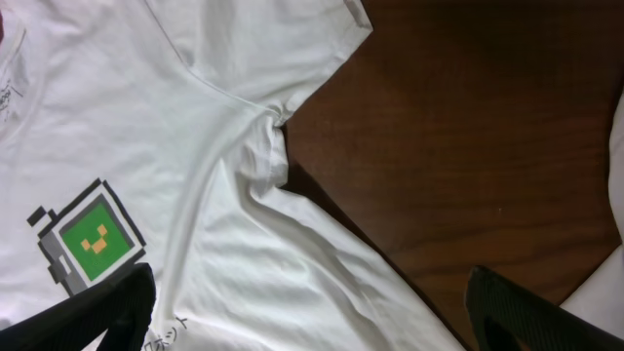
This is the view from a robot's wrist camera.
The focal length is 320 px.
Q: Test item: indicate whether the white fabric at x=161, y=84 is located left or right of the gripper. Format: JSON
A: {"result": "left"}
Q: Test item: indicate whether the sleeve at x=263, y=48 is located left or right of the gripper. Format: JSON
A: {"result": "left"}
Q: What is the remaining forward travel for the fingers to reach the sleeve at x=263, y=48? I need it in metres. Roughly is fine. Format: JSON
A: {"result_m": 0.19}
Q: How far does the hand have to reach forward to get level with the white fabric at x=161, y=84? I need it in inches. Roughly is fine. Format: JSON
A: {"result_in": 8}
